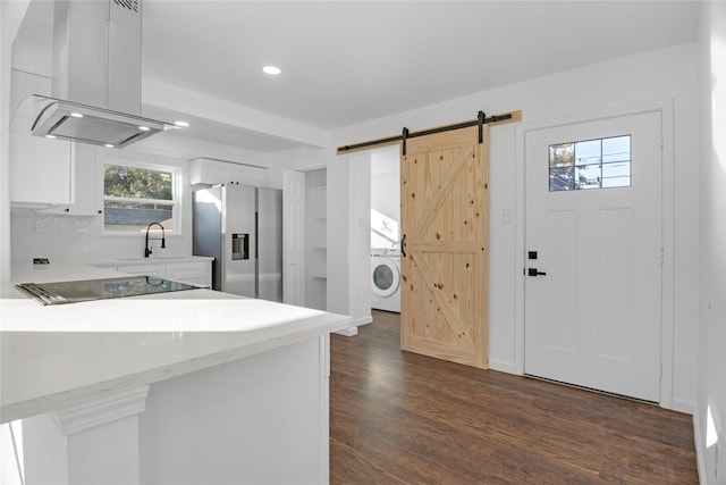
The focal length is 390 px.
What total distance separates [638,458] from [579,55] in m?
2.52

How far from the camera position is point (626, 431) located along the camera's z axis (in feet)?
7.41

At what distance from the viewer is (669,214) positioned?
8.40ft

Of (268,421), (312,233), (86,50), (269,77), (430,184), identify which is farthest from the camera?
(312,233)

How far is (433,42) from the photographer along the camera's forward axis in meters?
2.54

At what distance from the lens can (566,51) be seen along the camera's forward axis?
266cm

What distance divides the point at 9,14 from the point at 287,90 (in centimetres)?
178

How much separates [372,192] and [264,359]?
5.92m

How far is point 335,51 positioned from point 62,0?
1495 millimetres

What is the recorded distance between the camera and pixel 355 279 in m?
4.68

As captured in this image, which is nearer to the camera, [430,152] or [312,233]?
[430,152]

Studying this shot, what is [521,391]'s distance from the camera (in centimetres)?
285

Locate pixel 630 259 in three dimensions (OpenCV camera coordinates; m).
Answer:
(1.88, 0.12, 2.72)

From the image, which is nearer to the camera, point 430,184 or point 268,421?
point 268,421

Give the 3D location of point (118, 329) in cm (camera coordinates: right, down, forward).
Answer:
(-74, 26, 117)

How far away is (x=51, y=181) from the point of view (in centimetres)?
258

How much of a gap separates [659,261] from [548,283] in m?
0.73

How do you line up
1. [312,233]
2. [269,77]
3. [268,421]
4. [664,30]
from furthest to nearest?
1. [312,233]
2. [269,77]
3. [664,30]
4. [268,421]

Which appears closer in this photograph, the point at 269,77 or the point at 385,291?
the point at 269,77

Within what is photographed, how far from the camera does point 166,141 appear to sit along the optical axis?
470 cm

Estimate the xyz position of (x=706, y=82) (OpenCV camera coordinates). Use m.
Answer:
(1.75, -0.82, 1.97)

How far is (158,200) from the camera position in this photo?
482cm

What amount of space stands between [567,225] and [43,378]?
3.14 meters
